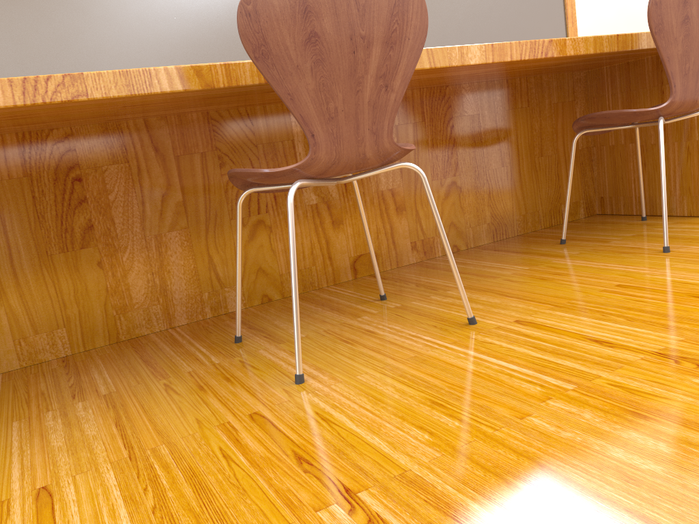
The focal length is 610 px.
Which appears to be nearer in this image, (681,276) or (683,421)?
(683,421)

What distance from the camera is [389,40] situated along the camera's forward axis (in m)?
1.14

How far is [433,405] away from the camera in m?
0.93

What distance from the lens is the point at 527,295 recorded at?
1.43 metres

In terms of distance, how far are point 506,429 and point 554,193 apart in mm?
1649

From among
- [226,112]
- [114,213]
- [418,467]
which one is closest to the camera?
[418,467]

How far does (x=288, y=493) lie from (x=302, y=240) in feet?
3.68

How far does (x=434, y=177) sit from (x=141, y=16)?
1.00 m

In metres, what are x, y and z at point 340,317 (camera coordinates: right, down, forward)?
(-0.02, 0.14, 1.50)

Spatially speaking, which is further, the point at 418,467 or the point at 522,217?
the point at 522,217

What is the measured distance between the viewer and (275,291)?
178 centimetres

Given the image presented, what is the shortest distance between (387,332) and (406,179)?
2.56ft

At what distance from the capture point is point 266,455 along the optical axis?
850mm

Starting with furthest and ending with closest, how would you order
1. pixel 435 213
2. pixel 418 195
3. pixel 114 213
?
1. pixel 418 195
2. pixel 114 213
3. pixel 435 213

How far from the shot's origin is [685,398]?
83 centimetres

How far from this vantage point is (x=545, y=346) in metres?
1.10

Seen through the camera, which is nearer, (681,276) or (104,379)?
(104,379)

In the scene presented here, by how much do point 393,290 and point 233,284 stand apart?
455 mm

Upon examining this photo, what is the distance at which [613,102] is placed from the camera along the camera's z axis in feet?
7.34

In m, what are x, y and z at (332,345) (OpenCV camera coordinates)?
(-0.04, 0.18, 1.29)

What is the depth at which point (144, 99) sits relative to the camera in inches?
47.0

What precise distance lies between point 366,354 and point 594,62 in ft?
4.55

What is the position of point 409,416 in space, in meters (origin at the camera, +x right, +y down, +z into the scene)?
(0.09, 0.23, 0.90)
